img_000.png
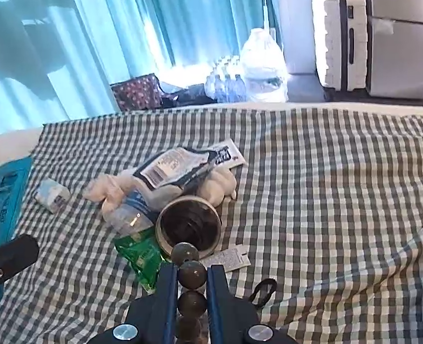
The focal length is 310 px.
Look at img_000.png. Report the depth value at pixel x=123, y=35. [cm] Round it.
180 cm.
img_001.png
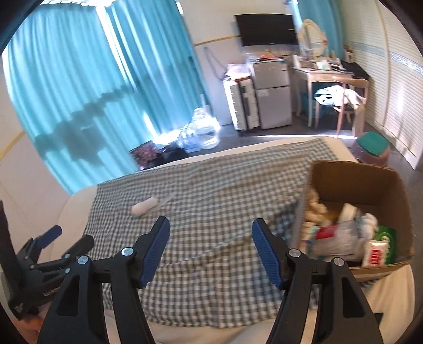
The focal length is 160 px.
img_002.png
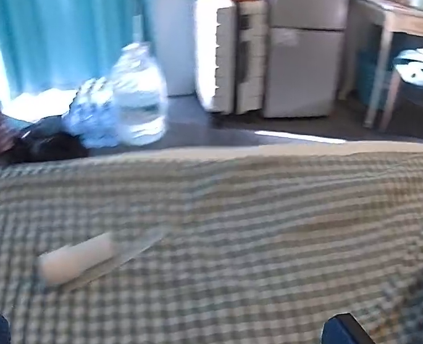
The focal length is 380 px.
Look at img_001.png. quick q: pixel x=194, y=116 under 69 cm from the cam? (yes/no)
No.
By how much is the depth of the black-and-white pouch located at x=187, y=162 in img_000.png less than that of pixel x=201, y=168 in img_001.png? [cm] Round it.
13 cm.
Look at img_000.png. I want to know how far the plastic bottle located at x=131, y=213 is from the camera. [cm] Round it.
41 cm.
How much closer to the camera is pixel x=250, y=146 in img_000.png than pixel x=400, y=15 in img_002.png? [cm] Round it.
114 cm.
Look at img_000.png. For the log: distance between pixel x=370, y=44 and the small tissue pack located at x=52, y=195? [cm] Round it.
170 cm.
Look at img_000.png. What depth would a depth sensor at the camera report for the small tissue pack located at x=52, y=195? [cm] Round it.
51 cm.
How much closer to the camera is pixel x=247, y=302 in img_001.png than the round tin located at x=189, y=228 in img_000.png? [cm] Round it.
11 cm.
